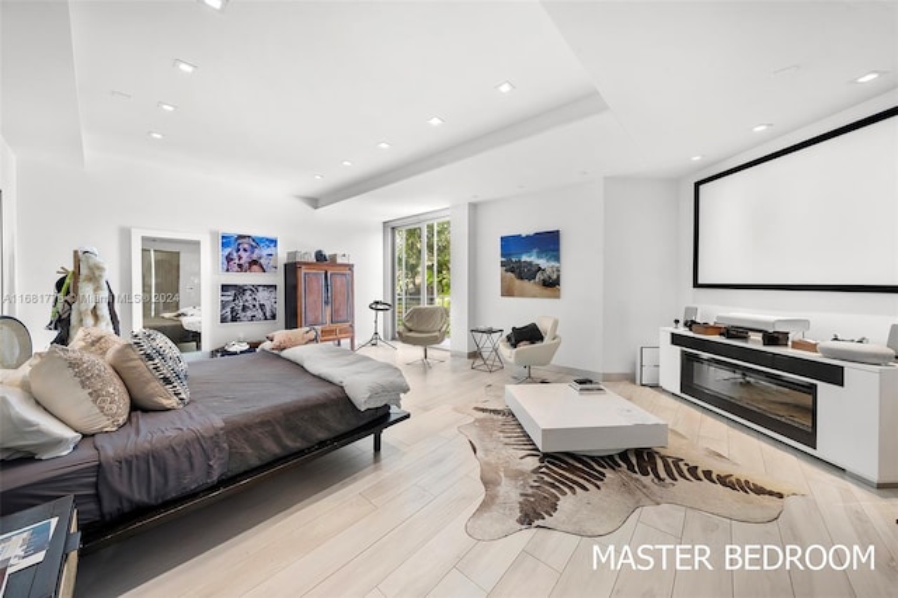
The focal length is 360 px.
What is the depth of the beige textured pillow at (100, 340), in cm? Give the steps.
Edge pixels: (77, 330), (124, 343)
Physical size ≈ 29.5 cm
Size in the image = √((124 − 77)² + (343 − 330)²) = 49 px
Distance = focal length × physical size ÷ size in the image = 360 × 29.5 ÷ 49 = 216.7 cm
